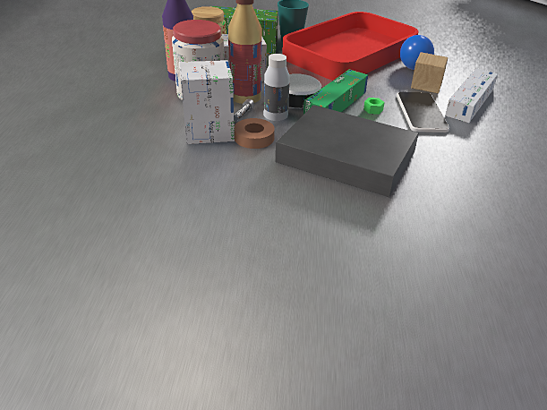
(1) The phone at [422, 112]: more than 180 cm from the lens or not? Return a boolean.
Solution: false
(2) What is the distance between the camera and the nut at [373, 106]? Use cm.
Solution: 94.3
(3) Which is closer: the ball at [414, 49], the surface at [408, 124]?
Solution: surface at [408, 124]
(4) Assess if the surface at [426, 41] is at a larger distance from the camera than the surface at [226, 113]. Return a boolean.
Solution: true
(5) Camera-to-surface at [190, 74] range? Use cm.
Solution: 79.7
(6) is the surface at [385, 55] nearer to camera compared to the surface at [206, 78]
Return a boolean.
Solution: false
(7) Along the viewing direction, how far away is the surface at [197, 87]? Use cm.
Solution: 79.3
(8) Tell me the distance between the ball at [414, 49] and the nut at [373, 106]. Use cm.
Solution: 21.9
